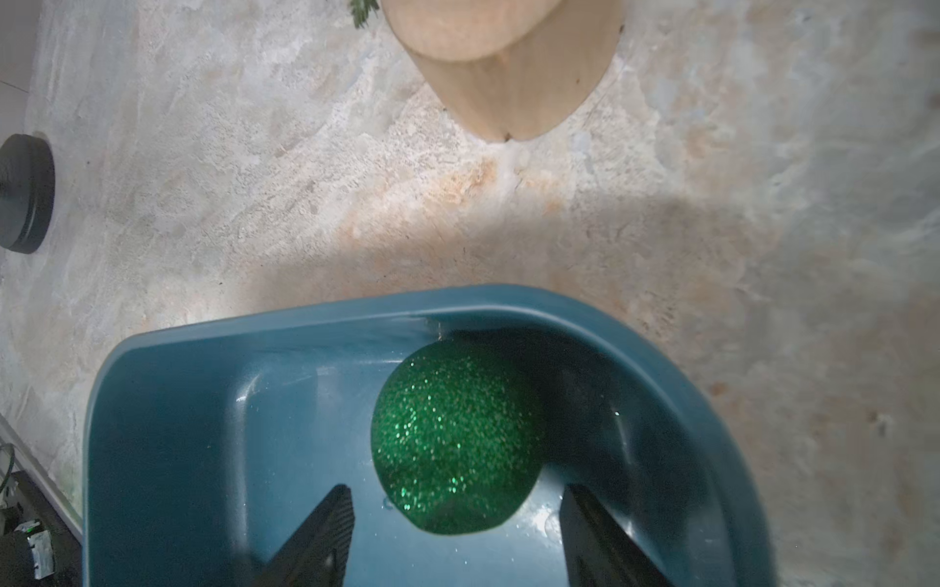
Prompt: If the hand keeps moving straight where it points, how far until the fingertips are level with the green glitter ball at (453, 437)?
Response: 0.010 metres

